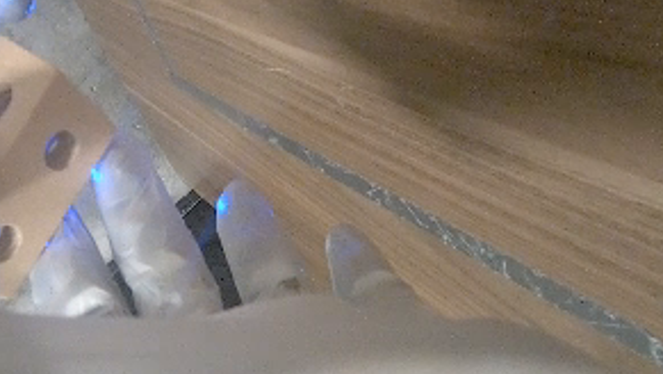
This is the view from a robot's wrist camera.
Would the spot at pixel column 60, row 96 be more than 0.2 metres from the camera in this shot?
nope
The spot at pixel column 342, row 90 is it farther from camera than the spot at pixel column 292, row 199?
nope
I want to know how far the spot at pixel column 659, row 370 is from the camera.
about 0.246 metres
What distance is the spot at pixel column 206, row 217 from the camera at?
about 0.739 metres
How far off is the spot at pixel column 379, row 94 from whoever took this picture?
about 0.267 metres
